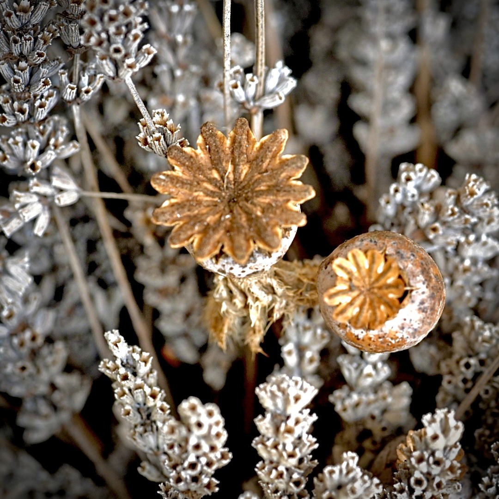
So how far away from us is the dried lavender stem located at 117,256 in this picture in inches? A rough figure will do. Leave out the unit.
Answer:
7
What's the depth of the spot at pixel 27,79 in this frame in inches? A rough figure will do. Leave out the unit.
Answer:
6
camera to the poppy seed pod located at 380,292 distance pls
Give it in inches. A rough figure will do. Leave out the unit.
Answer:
5
